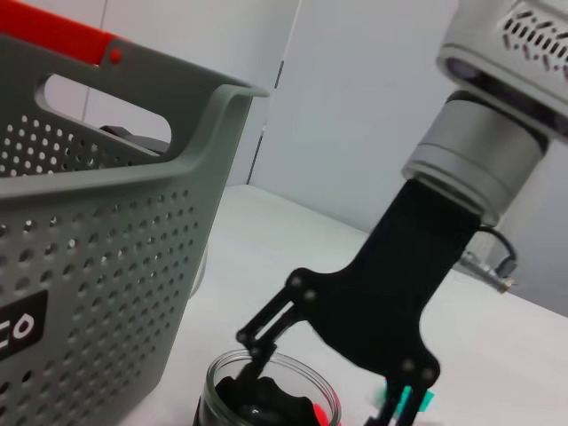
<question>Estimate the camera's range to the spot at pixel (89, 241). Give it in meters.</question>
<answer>approx. 0.198 m</answer>
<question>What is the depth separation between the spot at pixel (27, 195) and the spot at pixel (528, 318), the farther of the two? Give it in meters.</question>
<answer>approx. 0.527 m</answer>
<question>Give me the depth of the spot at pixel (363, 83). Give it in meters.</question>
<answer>approx. 0.813 m</answer>
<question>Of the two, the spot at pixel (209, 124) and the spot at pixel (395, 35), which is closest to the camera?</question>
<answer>the spot at pixel (209, 124)</answer>
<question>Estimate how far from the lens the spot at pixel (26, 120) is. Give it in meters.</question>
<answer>approx. 0.381 m</answer>
